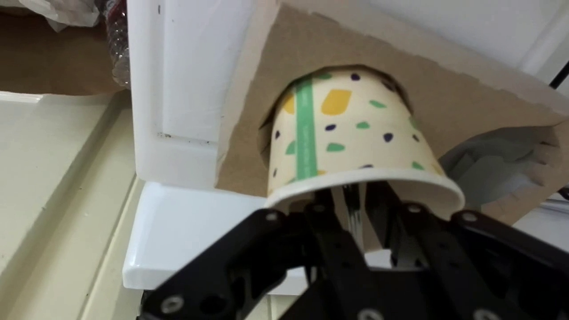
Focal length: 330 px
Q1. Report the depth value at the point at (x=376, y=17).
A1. About 6.2 inches.

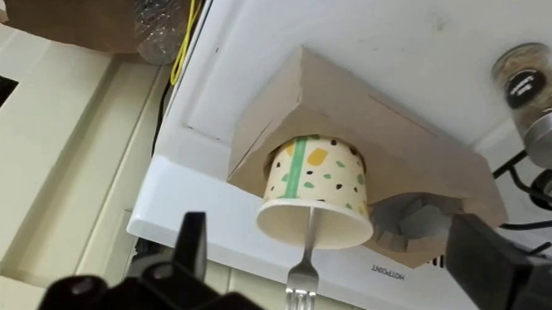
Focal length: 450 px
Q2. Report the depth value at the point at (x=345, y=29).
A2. About 14.4 inches.

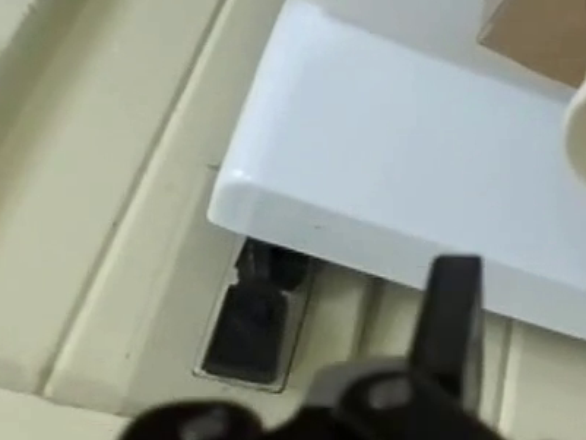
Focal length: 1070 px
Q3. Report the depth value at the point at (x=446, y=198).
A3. About 15.9 inches.

